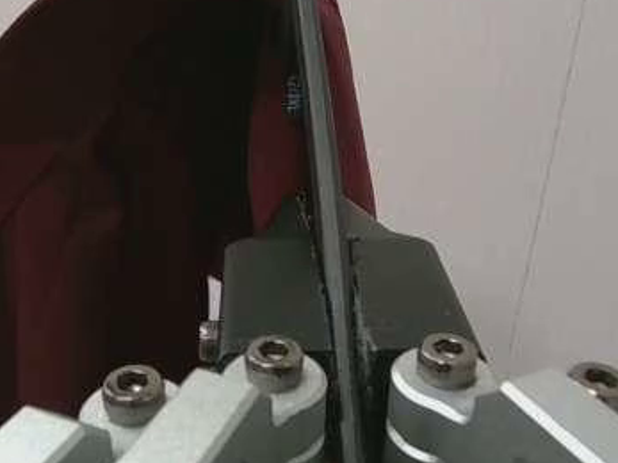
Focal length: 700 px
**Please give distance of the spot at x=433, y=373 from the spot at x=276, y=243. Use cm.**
5.6 centimeters.

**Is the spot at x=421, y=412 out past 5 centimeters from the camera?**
Yes.

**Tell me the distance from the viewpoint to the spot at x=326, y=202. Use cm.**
16.1 centimeters.

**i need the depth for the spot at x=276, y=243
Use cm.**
16.3 centimeters.

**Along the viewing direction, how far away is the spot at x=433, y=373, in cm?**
12.0 centimeters.

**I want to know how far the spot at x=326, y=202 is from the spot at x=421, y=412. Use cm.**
5.9 centimeters.

